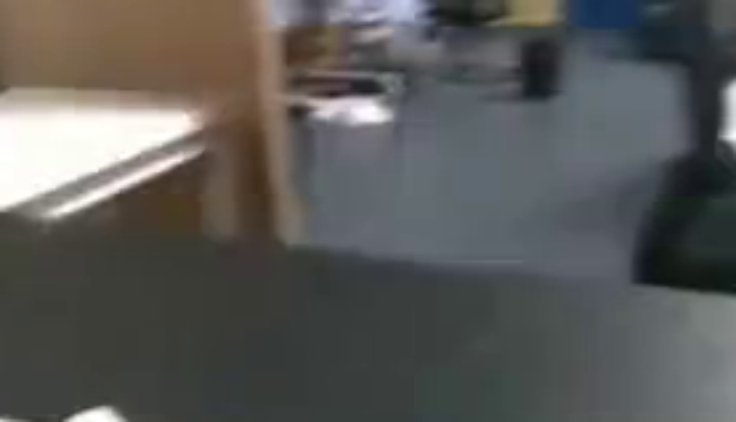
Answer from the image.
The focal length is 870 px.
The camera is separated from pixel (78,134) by 50 in.
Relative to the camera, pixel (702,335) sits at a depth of 21 in.
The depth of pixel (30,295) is 25 in.
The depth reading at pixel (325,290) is 25 in.
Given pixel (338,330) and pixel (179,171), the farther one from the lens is pixel (179,171).
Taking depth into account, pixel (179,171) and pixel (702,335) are 39 in apart.
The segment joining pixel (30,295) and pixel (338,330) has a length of 10 in.
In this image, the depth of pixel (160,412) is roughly 18 in.
